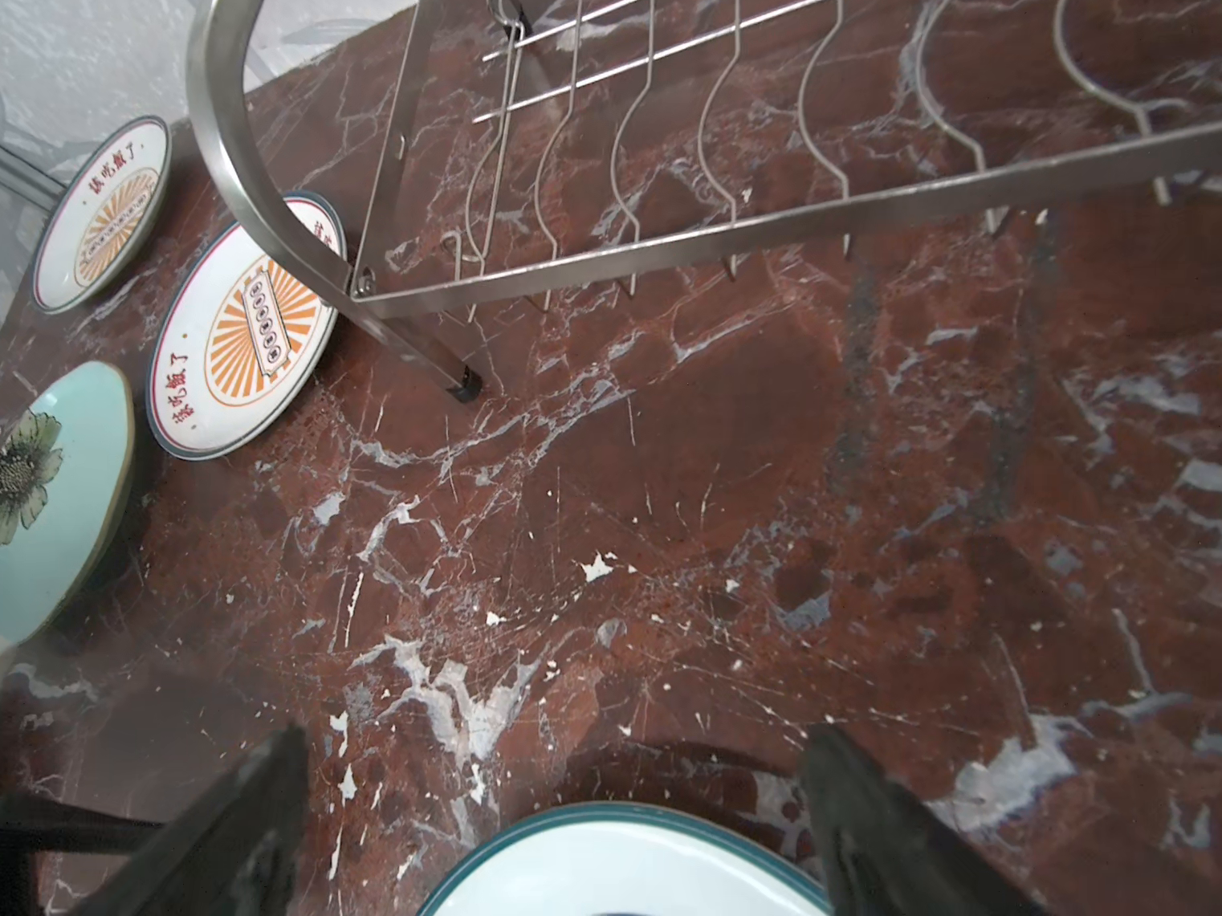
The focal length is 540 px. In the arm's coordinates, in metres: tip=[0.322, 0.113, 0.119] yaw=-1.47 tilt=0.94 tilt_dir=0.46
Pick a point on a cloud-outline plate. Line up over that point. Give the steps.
Cloud-outline plate: pixel (623, 861)
Spot straight below the gripper: (693, 714)
Gap right in the picture ≈ -0.022 m
Gap up in the picture ≈ -0.039 m
Picture right, in the arm's axes = (cos(yaw), sin(yaw)) = (cos(-1.47), sin(-1.47)) = (0.101, -0.995)
Picture up, in the arm's axes = (-sin(yaw), cos(yaw)) = (0.995, 0.101)
Move = gap right × picture right + gap up × picture up = -0.022 × (0.101, -0.995) + (-0.039) × (0.995, 0.101) = (-0.041, 0.018) m
Target = tip + move = (0.322, 0.113) + (-0.041, 0.018) = (0.281, 0.131) m
Length of the move = √((-0.041)² + 0.018²) = 0.045 m
Lined up before moving (within 0.02 m)? 0.045 ≥ 0.02, so no
